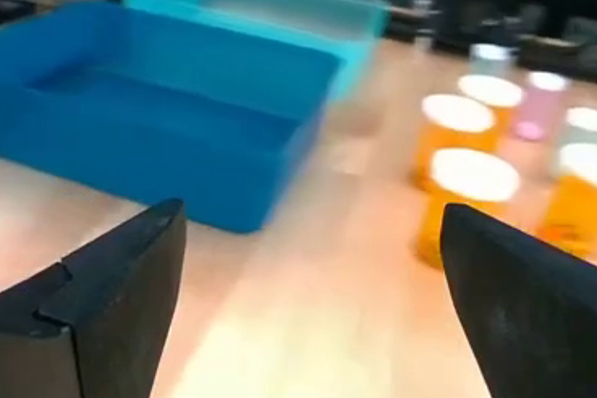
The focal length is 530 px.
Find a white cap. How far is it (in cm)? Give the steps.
Position in the image: (473, 172)
Edge pixels: (430, 166), (517, 184)
Size in the image = √((517 − 430)² + (184 − 166)²) = 89 px
Physical size ≈ 5.0 cm
Depth = focal length × physical size / size in the image = 530 × 5.0 / 89 = 29.8 cm
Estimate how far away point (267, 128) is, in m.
0.458
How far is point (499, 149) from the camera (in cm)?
48.0
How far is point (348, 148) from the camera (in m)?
0.448
